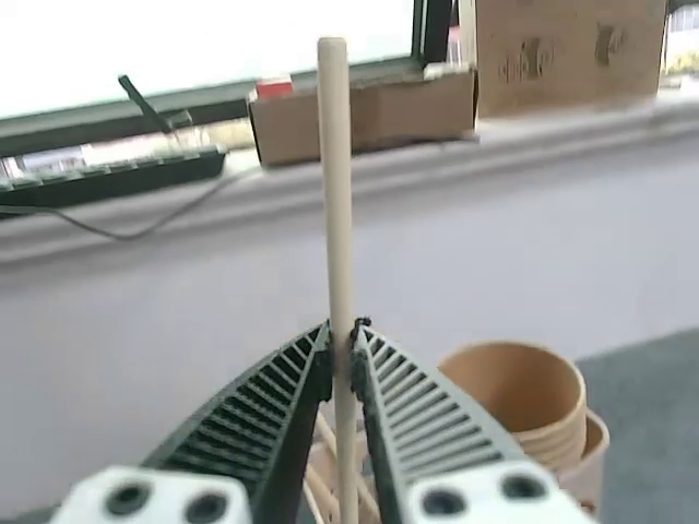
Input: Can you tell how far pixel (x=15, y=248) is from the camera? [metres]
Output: 0.373 m
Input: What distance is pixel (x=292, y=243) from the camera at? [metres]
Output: 0.445 m
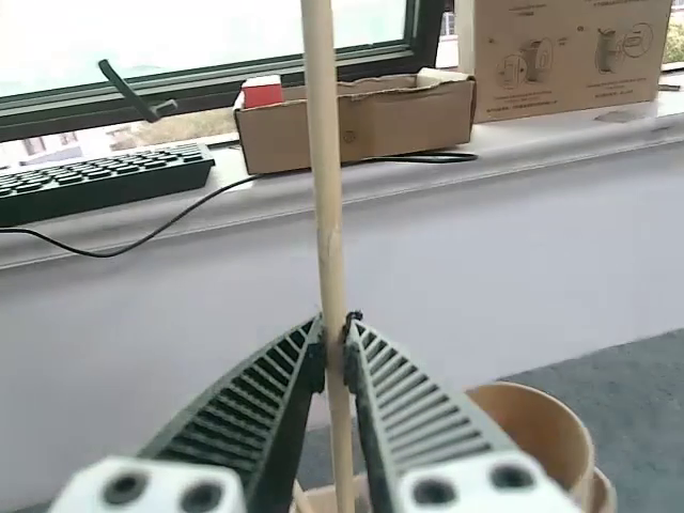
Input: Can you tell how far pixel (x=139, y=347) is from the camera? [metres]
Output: 0.427 m
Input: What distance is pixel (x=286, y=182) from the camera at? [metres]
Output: 0.371 m
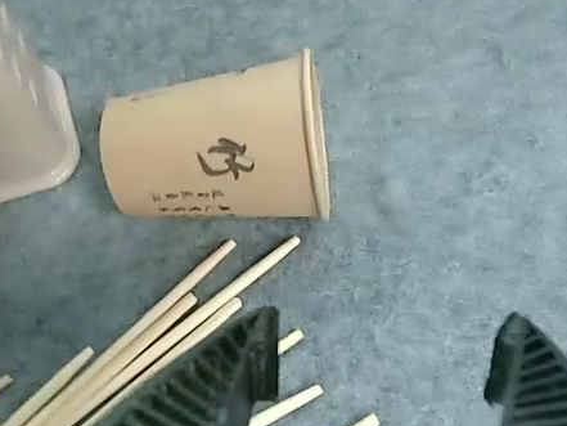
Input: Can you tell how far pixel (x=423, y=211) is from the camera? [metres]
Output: 0.275 m
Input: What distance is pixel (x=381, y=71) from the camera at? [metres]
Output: 0.303 m
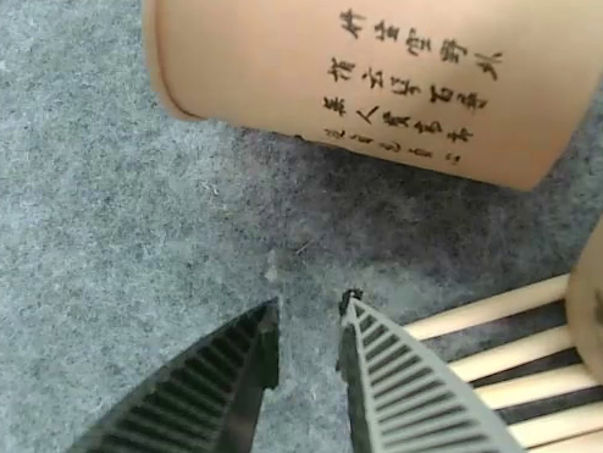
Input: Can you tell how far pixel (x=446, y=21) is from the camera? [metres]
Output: 0.101 m
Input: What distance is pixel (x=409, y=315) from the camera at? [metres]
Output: 0.149 m
